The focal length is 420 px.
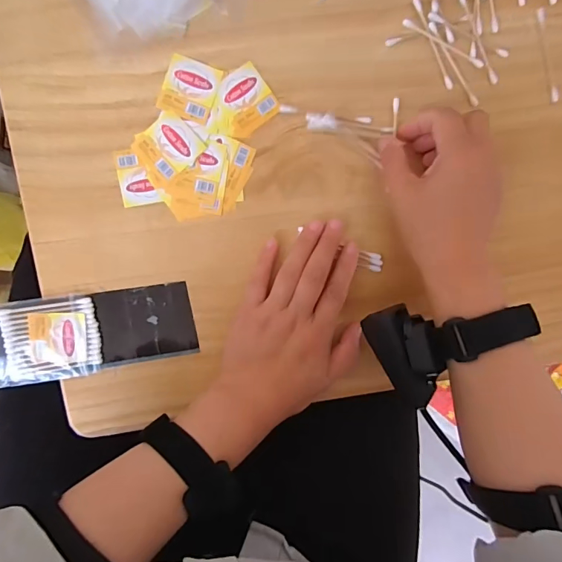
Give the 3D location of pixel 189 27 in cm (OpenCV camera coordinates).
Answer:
(-6.8, -18.7, 30.7)

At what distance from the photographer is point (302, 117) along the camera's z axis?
0.32 m

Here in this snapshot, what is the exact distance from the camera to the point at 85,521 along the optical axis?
24.0 centimetres

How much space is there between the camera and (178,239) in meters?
0.33

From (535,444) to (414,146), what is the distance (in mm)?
223

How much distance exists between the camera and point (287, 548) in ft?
1.09

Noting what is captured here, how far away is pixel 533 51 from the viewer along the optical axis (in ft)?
1.09

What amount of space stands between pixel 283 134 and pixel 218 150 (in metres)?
0.05

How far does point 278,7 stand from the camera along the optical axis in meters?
0.32

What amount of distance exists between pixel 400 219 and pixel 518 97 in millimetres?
155

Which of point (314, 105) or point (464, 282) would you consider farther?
point (314, 105)

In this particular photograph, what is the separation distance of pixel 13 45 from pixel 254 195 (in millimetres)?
206

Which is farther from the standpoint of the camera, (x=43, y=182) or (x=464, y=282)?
(x=43, y=182)

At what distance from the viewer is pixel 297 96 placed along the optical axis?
1.063ft

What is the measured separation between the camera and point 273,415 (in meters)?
0.31

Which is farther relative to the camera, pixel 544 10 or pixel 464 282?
pixel 544 10

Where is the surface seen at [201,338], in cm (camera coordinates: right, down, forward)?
(-6.5, 4.7, 34.1)

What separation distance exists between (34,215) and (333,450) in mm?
331

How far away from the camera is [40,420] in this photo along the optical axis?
0.35 metres

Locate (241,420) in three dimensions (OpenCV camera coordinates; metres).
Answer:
(-0.028, 0.098, 0.295)

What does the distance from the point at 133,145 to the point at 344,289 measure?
0.642ft
